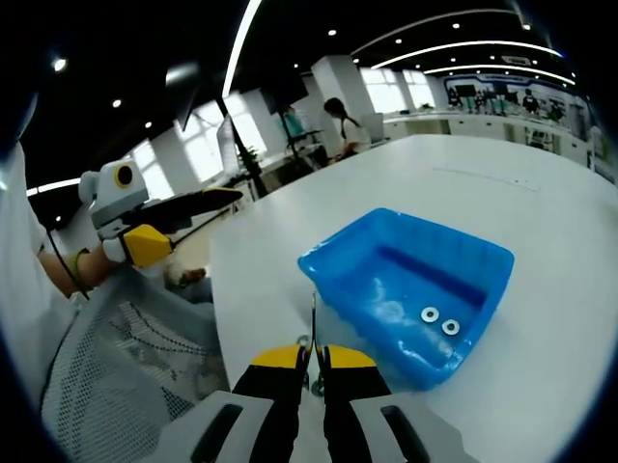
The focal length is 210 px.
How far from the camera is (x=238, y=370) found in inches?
6.69

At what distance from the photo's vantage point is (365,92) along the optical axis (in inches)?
121.98

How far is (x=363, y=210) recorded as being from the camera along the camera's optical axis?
1.185 ft

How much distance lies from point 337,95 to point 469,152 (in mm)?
3656

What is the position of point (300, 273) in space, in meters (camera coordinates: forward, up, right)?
(0.273, -0.036, -0.015)

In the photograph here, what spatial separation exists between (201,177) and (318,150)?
247.8cm

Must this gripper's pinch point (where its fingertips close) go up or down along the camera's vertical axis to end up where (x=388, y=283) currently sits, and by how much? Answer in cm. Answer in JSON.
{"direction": "up", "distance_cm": 2.3}

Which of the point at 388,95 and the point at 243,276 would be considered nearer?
the point at 243,276

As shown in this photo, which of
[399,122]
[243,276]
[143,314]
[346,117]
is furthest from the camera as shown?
[399,122]

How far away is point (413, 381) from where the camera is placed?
0.110m

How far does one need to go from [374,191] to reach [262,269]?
286mm

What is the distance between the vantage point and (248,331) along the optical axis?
21.4 cm

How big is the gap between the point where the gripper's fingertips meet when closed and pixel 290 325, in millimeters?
86

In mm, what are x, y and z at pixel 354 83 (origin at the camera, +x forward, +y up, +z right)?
(2940, 3158, 831)

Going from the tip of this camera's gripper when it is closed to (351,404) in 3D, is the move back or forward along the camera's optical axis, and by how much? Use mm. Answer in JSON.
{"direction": "back", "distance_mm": 76}

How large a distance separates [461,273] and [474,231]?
10.6cm

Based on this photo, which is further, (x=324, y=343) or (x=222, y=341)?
(x=222, y=341)

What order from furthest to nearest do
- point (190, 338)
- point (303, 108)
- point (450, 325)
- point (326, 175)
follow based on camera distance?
point (303, 108) > point (326, 175) > point (190, 338) > point (450, 325)

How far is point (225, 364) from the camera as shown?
180 mm

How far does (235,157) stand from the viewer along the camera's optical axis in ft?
2.246

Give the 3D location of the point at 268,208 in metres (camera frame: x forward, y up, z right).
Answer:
(0.570, 0.108, -0.123)

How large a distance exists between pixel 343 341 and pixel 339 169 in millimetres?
643

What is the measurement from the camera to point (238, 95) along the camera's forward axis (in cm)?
312.7

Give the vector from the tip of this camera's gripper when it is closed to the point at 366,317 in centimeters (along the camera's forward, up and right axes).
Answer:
(0.3, 1.4, 3.3)

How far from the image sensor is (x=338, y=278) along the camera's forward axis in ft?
0.741

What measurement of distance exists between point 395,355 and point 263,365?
0.091 metres

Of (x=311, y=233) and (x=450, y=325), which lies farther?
(x=311, y=233)
